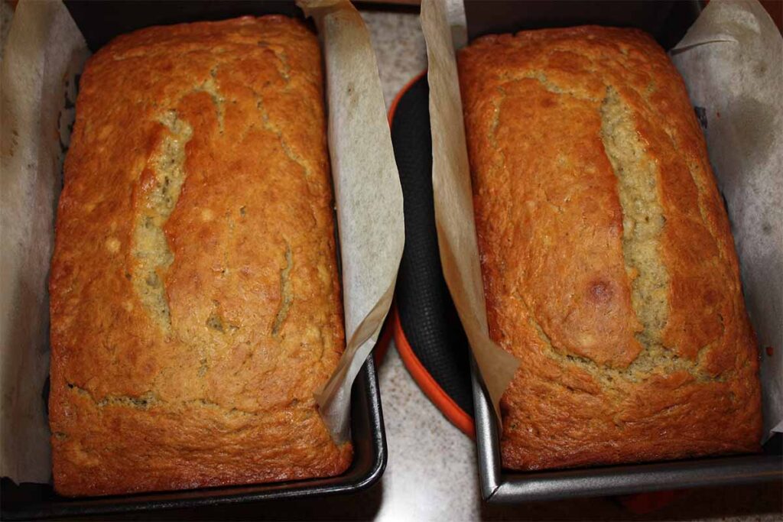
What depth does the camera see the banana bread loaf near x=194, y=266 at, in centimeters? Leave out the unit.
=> 43.6
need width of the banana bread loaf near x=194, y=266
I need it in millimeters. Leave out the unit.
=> 114
